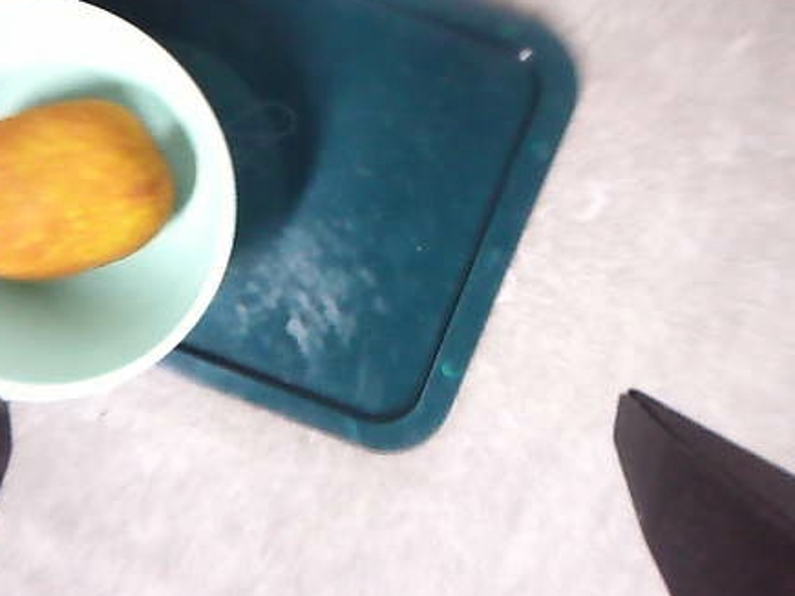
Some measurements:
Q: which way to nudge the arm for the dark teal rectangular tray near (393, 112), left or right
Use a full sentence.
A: With the gripper as reference, the dark teal rectangular tray sits to the right.
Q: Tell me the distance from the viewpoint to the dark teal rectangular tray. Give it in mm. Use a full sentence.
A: From where the picture was taken, the dark teal rectangular tray is about 289 mm away.
